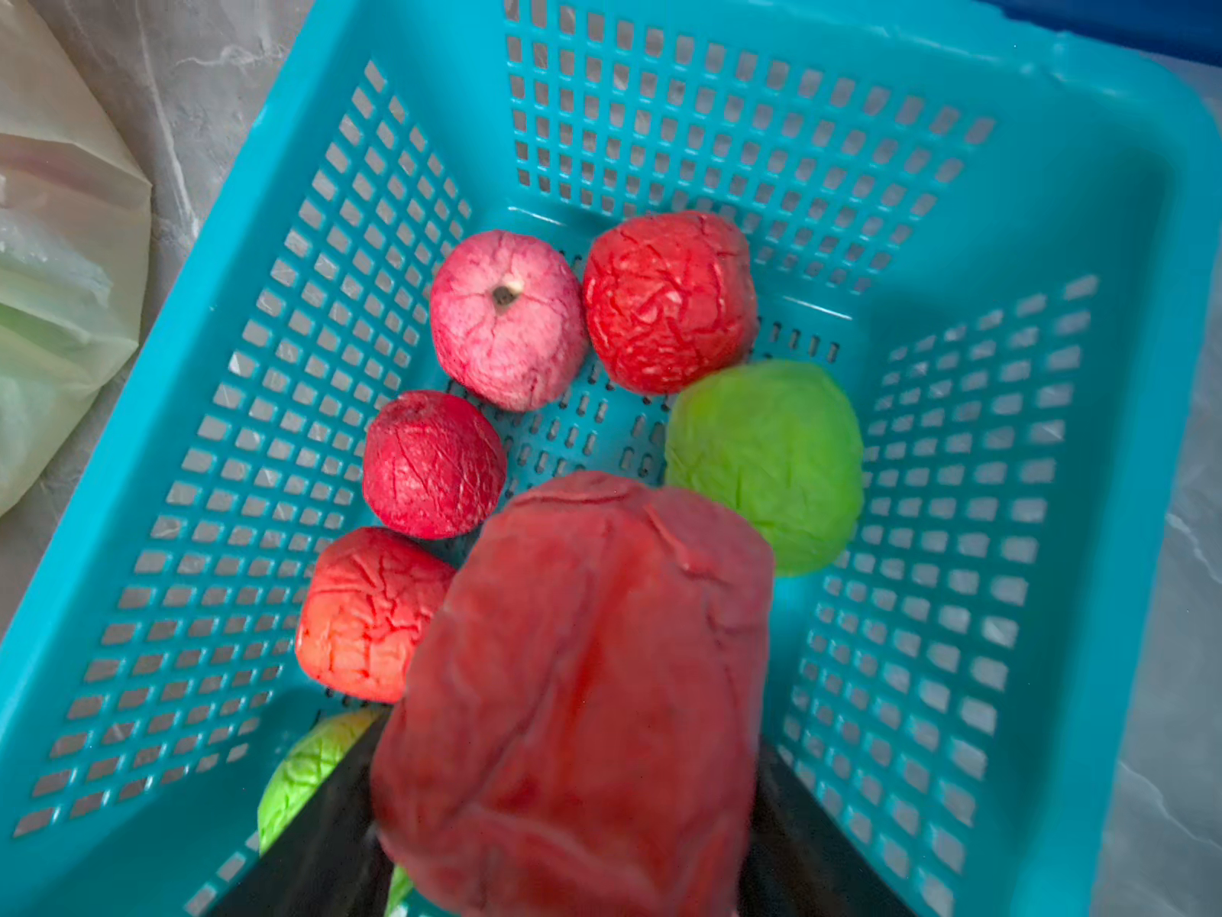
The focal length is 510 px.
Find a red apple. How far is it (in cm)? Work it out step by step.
Position in the image: (582, 675)
Endpoints: (405, 682), (760, 716)
Size in the image = sqrt((760 - 405)^2 + (716 - 682)^2) = 357 px
Real size ≈ 5.3 cm
Depth = focal length * real size / size in the image = 510 * 5.3 / 357 = 7.6 cm
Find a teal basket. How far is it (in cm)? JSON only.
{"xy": [1114, 318], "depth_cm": 13.5}
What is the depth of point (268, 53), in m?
0.30
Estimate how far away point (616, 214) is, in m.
0.24
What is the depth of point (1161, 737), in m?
0.20
